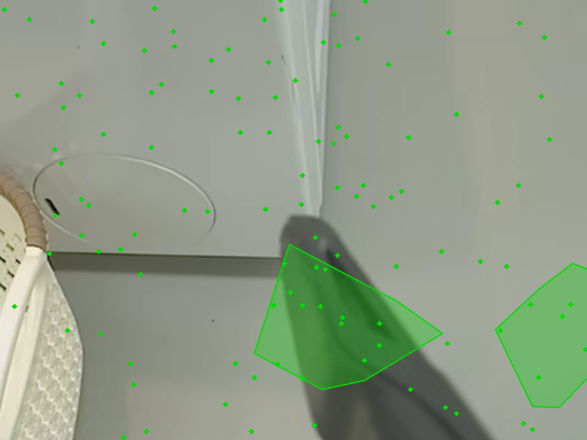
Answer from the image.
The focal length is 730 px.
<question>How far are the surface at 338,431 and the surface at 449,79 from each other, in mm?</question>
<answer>About 497 mm</answer>
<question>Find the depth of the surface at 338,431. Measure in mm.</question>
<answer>About 92 mm</answer>
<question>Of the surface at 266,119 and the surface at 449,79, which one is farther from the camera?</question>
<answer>The surface at 449,79</answer>
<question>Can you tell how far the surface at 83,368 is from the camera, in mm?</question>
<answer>About 460 mm</answer>
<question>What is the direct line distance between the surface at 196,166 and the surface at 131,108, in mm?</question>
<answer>About 54 mm</answer>
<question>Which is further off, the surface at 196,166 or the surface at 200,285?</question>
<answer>The surface at 200,285</answer>
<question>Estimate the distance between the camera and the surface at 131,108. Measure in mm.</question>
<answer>About 341 mm</answer>
